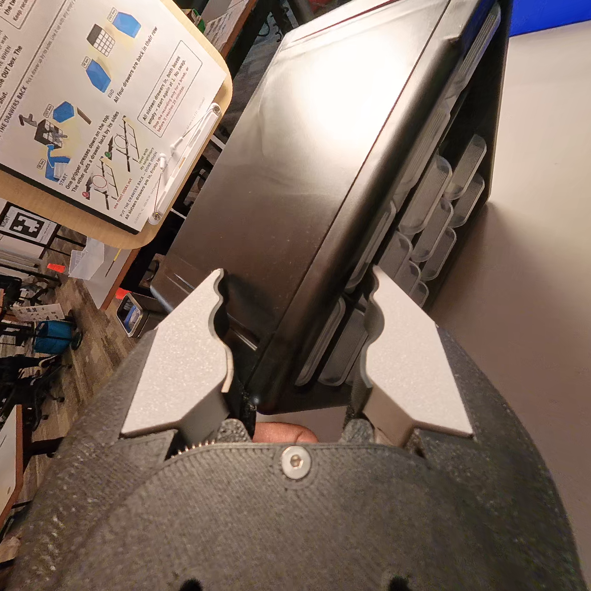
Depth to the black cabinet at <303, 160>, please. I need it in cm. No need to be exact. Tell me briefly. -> Looking through the camera, the black cabinet at <303, 160> is about 14cm away.
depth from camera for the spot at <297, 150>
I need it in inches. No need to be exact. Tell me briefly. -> In this image, the depth of the spot at <297, 150> is roughly 6in.
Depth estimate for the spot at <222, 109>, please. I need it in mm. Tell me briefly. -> The spot at <222, 109> is at a depth of 406mm.
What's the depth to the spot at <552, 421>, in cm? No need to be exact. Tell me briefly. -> The estimated depth of the spot at <552, 421> from the camera is 21cm.
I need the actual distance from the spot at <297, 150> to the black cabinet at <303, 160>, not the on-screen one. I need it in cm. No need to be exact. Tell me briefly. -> The real-world distance between the spot at <297, 150> and the black cabinet at <303, 160> is approximately 1cm.
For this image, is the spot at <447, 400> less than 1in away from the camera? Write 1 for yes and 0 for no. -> 0
